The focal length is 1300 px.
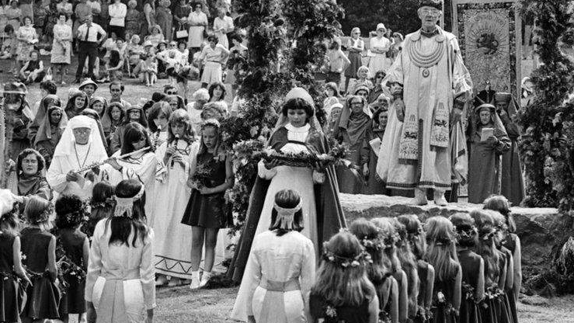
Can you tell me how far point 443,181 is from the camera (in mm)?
13899

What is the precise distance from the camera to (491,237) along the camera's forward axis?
11064 millimetres

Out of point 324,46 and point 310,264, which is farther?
point 324,46

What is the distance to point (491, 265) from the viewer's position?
11087 millimetres

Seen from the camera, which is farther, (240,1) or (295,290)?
(240,1)

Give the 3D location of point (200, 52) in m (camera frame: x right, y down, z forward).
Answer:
(-1.98, -2.50, 29.68)

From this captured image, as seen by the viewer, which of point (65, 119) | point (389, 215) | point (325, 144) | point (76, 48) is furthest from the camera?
point (76, 48)

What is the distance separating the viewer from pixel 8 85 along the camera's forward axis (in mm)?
20181

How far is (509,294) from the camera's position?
11.8 meters

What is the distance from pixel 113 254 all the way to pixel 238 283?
349 centimetres

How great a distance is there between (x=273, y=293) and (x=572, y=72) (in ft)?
24.5

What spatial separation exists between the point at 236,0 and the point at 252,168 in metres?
1.79

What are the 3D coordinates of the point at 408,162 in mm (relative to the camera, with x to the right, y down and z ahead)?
(1311, 13, 14030)

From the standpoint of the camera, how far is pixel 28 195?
13.7 metres

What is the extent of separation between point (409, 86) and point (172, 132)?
2.95 metres

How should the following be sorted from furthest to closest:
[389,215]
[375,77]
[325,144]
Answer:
[375,77]
[389,215]
[325,144]

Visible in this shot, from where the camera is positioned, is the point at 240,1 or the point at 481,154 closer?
the point at 240,1

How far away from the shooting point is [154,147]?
51.3 feet

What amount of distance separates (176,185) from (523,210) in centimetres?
406

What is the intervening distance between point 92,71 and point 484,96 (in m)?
13.5

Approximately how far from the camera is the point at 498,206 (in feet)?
39.0

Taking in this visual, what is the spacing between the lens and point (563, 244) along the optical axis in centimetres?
1403

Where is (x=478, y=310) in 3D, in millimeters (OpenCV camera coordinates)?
(1594, 1248, 10821)
